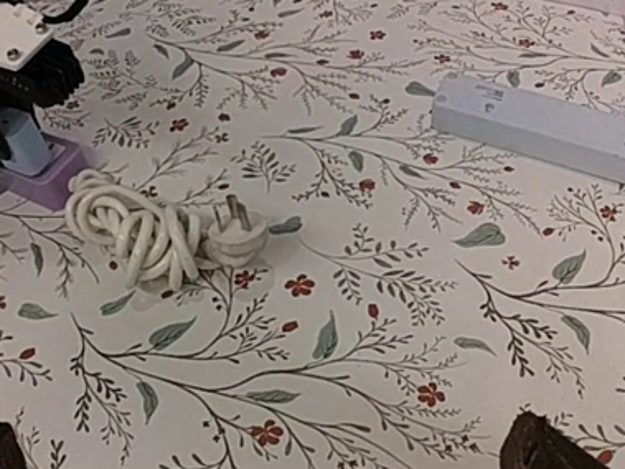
- Which edge should a side-to-side scan start from, right or left, if the plug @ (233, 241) is meant to come ahead of the power strip?
- left
- A guess about which side of the plug the power strip is on turned out correct. Which side was guessed, left or right?
- right
